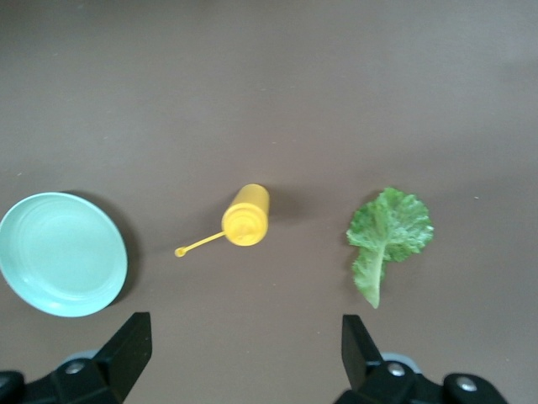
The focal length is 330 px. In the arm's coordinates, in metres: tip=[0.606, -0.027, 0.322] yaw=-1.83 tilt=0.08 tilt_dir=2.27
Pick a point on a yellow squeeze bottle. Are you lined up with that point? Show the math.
Yellow squeeze bottle: at (245, 222)
Going straight down, the gripper lands at: (267, 227)
Offset right in the image ~ -0.022 m
Offset up in the image ~ 0.008 m
Image right, in the arm's axes = (cos(yaw), sin(yaw)) = (cos(-1.83), sin(-1.83)) = (-0.256, -0.967)
Image up, in the arm's axes = (-sin(yaw), cos(yaw)) = (0.967, -0.256)
Move = offset right * image right + offset up * image up = -0.022 * (-0.256, -0.967) + 0.008 * (0.967, -0.256) = (0.013, 0.019) m
New position = tip + move = (0.606, -0.027) + (0.013, 0.019) = (0.619, -0.008) m
Distance to move = sqrt(0.013**2 + 0.019**2) = 0.023 m
Lined up (within 0.02 m)? 0.023 >= 0.02, so no
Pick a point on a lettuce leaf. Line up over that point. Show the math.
Lettuce leaf: at (391, 229)
Going straight down, the gripper lands at: (267, 227)
Offset right in the image ~ 0.171 m
Offset up in the image ~ -0.036 m
Image right, in the arm's axes = (cos(yaw), sin(yaw)) = (cos(-1.83), sin(-1.83)) = (-0.256, -0.967)
Image up, in the arm's axes = (-sin(yaw), cos(yaw)) = (0.967, -0.256)
Move = offset right * image right + offset up * image up = 0.171 * (-0.256, -0.967) + (-0.036) * (0.967, -0.256) = (-0.079, -0.156) m
New position = tip + move = (0.606, -0.027) + (-0.079, -0.156) = (0.527, -0.183) m
Distance to move = sqrt((-0.079)**2 + (-0.156)**2) = 0.175 m
Lined up before moving (within 0.02 m)? 0.175 >= 0.02, so no
